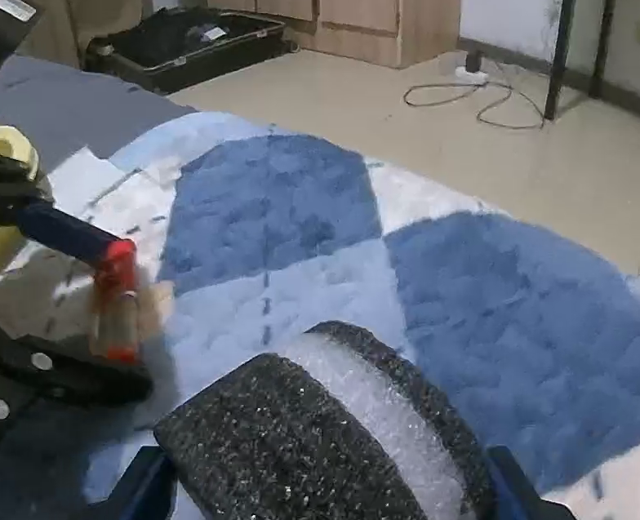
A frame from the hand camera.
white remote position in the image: not in the image
